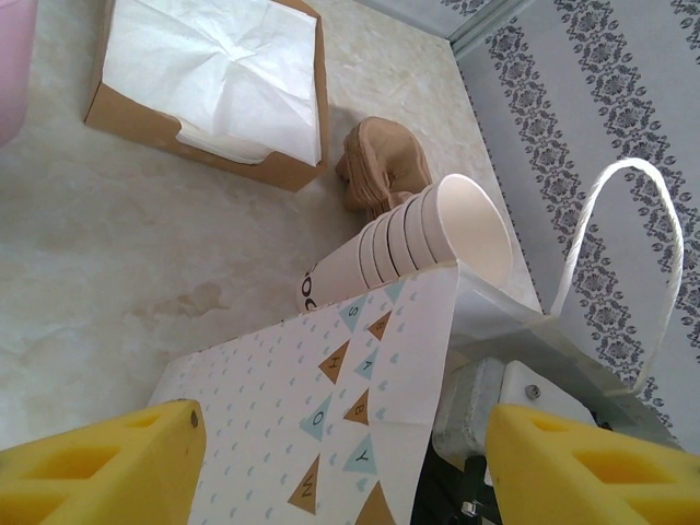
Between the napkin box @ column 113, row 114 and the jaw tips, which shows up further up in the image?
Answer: the napkin box @ column 113, row 114
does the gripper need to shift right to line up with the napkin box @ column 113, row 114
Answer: no
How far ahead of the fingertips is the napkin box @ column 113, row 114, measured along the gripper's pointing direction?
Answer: 28.0 centimetres
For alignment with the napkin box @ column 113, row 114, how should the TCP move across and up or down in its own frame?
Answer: left by 18.2 centimetres, up by 3.3 centimetres
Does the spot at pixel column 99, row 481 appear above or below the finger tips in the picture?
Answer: below
